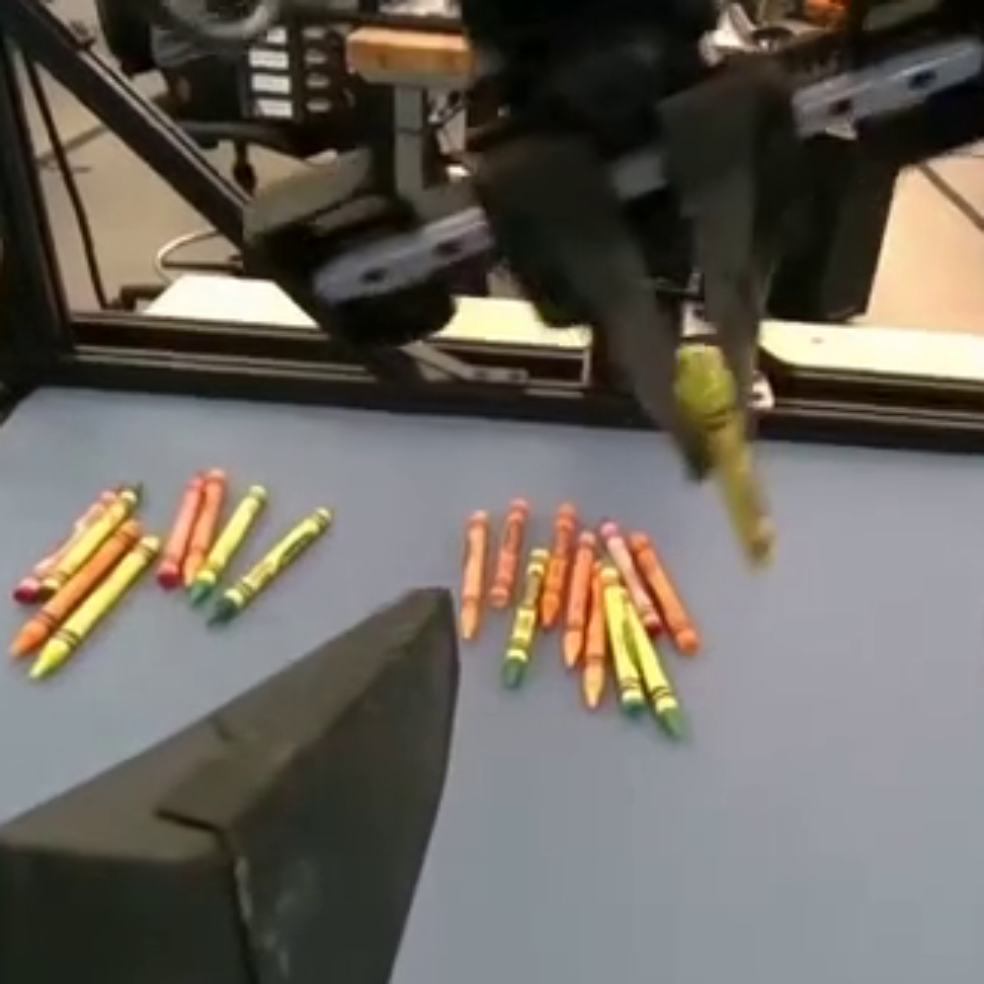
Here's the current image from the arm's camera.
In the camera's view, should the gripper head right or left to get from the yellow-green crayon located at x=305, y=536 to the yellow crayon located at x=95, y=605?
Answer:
left
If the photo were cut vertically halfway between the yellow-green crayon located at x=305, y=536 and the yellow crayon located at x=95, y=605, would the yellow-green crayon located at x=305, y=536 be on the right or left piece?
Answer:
right
